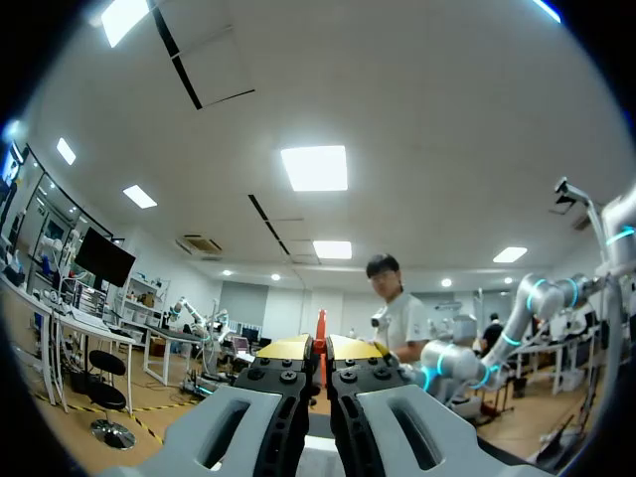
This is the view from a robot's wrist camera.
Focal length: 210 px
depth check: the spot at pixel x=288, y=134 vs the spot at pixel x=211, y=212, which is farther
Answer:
The spot at pixel x=211, y=212 lies farther out.
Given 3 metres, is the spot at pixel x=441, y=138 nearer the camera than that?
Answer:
Yes
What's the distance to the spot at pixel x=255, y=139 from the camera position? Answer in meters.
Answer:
Depth: 1.69 metres.
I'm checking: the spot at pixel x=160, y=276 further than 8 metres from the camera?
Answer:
No
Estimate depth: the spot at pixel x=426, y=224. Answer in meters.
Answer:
I'd say 2.70 metres.
